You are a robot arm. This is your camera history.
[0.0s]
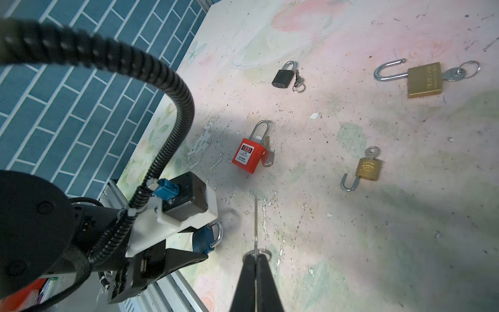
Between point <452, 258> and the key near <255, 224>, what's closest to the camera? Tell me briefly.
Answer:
Pretty sure it's point <452, 258>.
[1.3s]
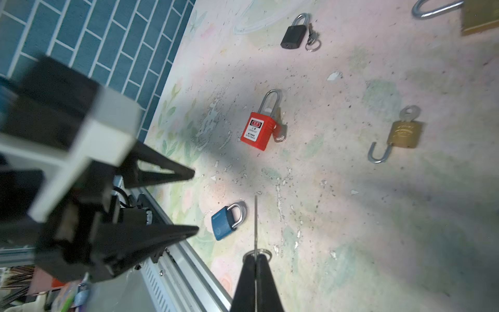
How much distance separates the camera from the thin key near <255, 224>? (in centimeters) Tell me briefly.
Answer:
The camera is 23.1 centimeters from the thin key near <255, 224>.
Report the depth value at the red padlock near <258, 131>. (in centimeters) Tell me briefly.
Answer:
25.3 centimeters from the camera.
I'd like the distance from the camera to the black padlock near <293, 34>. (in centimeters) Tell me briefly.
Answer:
26.8 centimeters or so.
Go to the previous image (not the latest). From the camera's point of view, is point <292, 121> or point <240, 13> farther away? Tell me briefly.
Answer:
The more distant is point <240, 13>.
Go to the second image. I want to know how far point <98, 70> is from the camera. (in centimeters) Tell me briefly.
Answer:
About 52.0 centimeters from the camera.
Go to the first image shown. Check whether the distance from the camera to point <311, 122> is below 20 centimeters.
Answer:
no
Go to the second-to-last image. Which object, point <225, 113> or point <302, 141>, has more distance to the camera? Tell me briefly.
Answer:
point <225, 113>
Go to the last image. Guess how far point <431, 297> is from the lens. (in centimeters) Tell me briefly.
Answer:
Close to 13.2 centimeters.
